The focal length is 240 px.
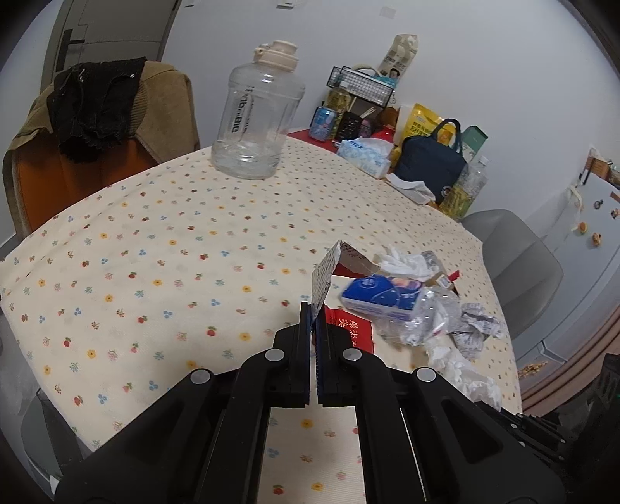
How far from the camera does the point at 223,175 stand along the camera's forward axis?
343 mm

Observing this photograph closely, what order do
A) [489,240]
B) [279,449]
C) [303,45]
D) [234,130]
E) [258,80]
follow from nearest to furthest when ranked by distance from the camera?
[279,449] < [258,80] < [234,130] < [489,240] < [303,45]

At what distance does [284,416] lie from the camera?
13.2 centimetres

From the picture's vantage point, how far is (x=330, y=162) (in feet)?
1.882

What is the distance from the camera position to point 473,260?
0.475 m

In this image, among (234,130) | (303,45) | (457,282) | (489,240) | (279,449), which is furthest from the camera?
(303,45)

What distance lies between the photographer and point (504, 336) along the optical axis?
292mm

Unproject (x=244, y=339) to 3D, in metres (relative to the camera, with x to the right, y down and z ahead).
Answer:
(-0.049, 0.069, 0.167)

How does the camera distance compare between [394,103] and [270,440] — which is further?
[394,103]

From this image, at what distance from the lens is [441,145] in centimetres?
63.9

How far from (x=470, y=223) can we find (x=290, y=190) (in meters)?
0.725

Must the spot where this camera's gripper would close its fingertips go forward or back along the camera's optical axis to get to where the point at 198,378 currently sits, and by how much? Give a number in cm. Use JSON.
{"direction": "back", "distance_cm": 6.7}

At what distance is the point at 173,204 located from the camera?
0.250 metres

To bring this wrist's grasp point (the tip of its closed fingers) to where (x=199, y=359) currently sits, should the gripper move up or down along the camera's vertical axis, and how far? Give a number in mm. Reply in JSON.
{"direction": "down", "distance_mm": 43}

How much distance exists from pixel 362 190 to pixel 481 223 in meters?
0.566

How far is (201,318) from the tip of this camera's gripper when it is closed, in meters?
0.093

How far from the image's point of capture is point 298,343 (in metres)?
0.088

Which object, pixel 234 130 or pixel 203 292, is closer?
pixel 203 292

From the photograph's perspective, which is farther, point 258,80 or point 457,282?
point 457,282

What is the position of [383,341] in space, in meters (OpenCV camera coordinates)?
(0.072, 0.091, 0.213)

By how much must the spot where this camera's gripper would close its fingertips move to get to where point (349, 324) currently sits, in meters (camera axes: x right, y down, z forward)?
(0.026, 0.015, 0.019)

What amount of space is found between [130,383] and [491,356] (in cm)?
41.6

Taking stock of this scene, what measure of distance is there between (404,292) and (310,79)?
106.8cm

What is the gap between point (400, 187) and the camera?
648mm

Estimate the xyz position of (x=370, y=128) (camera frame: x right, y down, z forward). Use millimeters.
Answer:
(247, -486, 857)

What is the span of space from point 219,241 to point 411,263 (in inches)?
9.02

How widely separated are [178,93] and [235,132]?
275 mm
